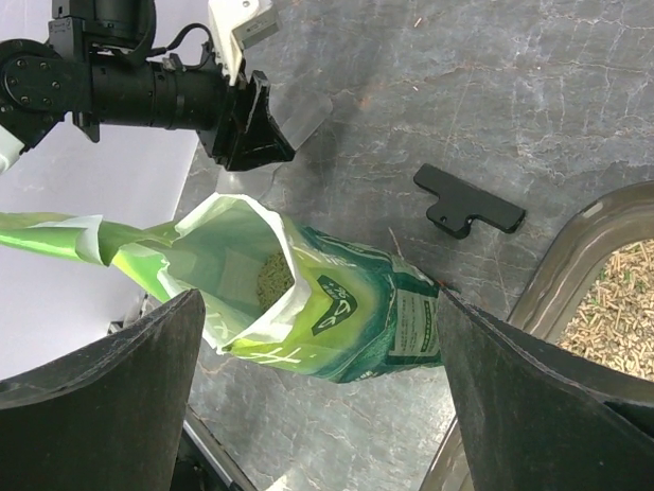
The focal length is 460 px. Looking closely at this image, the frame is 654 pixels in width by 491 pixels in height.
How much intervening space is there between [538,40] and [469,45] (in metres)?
0.059

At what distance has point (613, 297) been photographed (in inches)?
12.22

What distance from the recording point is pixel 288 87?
0.541 m

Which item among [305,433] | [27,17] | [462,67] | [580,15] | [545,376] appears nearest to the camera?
[545,376]

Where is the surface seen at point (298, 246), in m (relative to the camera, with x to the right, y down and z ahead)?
(-0.013, 0.001, 0.213)

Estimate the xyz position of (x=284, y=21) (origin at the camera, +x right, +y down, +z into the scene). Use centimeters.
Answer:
(-5.2, -27.3, 55.6)

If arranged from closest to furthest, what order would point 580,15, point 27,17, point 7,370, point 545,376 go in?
point 545,376
point 580,15
point 27,17
point 7,370

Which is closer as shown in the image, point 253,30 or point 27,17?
point 253,30

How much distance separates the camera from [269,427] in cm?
50.9

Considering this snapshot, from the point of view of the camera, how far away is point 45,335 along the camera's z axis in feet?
2.265

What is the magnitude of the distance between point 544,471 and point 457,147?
1.159 feet

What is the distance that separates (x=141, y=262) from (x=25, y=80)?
183 mm

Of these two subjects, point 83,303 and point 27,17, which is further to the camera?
point 83,303

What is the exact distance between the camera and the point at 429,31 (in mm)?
426

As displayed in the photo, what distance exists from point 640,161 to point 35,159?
2.117ft

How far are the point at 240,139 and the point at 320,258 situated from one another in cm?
23.5

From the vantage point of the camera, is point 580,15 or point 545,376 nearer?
point 545,376

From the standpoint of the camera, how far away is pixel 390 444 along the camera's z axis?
0.414 metres

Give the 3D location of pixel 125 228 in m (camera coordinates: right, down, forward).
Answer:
(-0.100, -0.008, 0.227)

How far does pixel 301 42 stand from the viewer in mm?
534

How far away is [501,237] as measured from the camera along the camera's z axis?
36.8cm

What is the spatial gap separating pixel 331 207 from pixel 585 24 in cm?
26.8

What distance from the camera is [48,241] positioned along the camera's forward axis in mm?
203
